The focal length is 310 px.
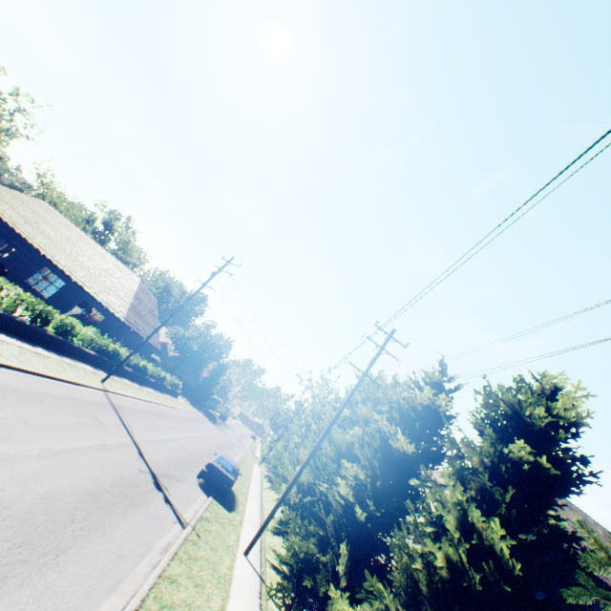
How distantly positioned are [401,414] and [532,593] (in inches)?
260

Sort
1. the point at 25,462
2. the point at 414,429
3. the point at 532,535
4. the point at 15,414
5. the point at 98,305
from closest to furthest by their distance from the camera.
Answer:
the point at 532,535, the point at 25,462, the point at 15,414, the point at 414,429, the point at 98,305

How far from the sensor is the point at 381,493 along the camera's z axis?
37.1 feet

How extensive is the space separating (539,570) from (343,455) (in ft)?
37.2

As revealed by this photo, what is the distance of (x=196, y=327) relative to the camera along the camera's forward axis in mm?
65875

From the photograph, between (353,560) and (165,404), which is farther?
(165,404)

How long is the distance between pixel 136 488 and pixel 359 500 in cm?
761

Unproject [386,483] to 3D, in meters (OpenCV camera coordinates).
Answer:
(3.02, 6.68, 11.45)

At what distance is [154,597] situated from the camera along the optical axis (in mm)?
6473

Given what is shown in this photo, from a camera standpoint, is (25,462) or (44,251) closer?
(25,462)

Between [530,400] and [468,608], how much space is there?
4.15 meters

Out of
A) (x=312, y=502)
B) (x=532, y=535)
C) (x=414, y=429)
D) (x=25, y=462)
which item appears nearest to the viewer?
(x=532, y=535)

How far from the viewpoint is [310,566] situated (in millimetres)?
9664

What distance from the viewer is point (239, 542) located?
1263 cm

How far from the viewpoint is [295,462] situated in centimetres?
2148

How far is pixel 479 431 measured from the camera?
24.5ft

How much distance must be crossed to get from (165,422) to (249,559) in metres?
14.1

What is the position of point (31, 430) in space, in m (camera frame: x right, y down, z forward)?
(-7.90, 3.58, 8.79)

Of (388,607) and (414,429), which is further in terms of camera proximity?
(414,429)

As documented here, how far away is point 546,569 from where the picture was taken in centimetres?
543

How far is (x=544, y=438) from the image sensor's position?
636 cm

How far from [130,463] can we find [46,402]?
149 inches

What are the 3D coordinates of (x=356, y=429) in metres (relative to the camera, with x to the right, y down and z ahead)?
(2.70, 6.53, 16.14)
